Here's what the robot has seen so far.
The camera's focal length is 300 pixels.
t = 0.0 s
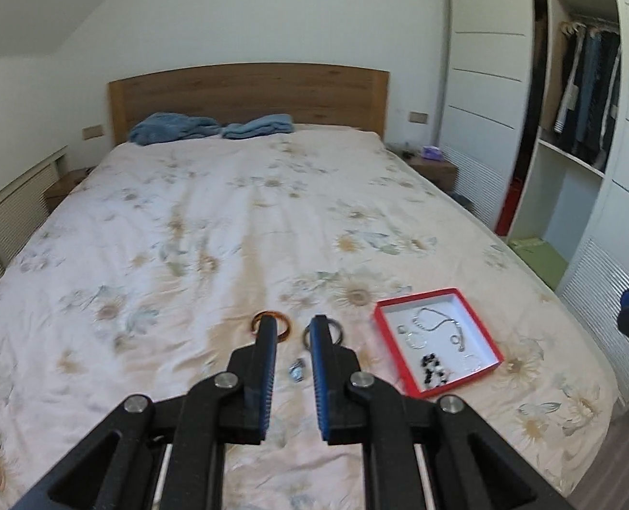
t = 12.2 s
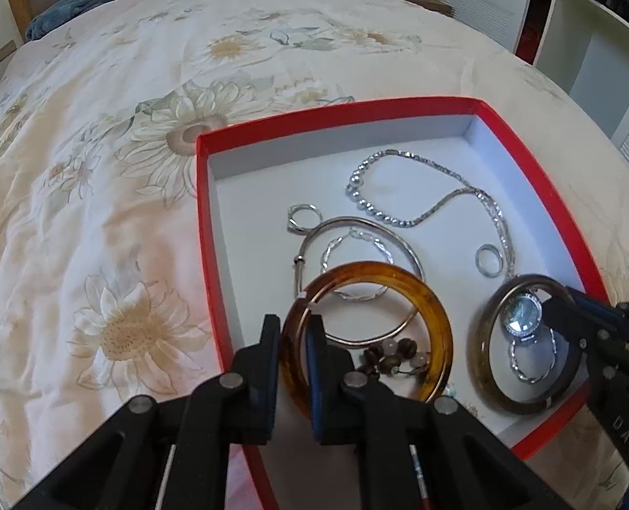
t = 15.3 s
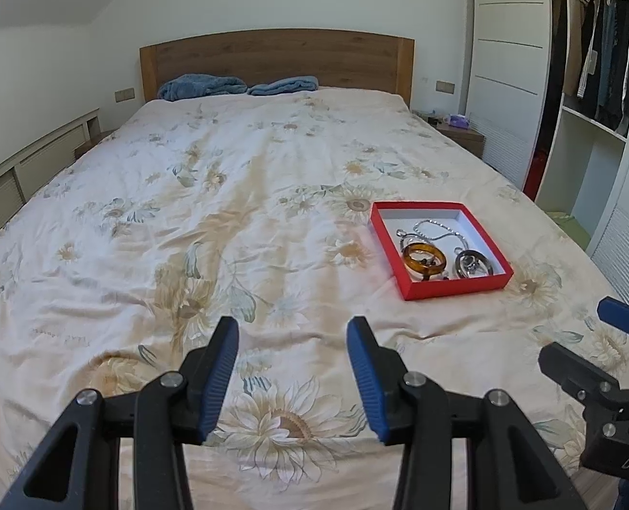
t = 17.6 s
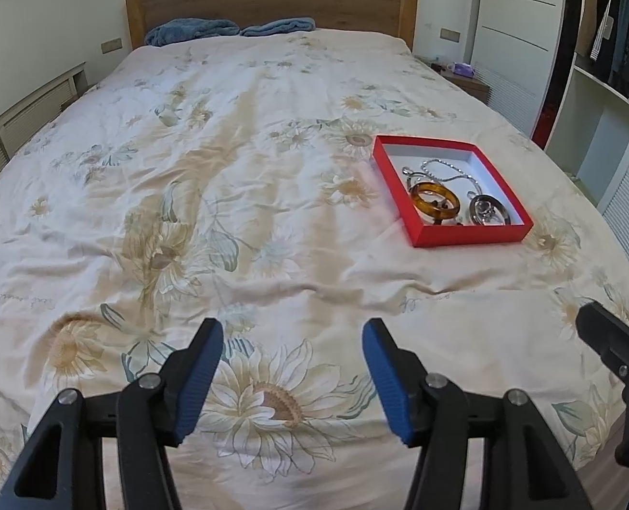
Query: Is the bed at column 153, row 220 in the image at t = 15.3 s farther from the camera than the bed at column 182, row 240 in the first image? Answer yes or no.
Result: no
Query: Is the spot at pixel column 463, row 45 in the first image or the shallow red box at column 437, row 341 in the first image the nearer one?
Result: the shallow red box at column 437, row 341 in the first image
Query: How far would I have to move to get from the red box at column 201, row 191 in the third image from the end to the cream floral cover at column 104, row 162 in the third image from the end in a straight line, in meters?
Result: 0.134 meters
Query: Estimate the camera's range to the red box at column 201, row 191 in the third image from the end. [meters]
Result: 0.128 meters
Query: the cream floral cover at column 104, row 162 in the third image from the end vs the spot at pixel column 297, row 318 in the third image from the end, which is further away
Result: the cream floral cover at column 104, row 162 in the third image from the end
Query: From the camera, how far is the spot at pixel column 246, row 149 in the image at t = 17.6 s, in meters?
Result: 0.471 meters
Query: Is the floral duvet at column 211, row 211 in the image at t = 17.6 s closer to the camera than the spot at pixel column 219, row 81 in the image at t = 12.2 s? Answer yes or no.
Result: no
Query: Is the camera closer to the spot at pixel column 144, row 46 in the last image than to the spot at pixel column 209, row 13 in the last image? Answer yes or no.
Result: yes
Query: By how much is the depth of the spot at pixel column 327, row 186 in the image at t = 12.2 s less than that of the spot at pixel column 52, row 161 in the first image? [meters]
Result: 1.141 meters
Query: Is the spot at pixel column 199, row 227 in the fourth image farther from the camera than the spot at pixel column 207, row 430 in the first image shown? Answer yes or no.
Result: yes
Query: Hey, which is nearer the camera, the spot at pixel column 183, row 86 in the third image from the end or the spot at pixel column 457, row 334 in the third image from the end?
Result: the spot at pixel column 457, row 334 in the third image from the end
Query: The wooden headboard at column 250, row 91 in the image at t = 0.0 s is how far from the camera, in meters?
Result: 1.589 meters
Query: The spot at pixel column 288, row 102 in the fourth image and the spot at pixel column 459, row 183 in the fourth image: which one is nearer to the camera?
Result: the spot at pixel column 459, row 183 in the fourth image
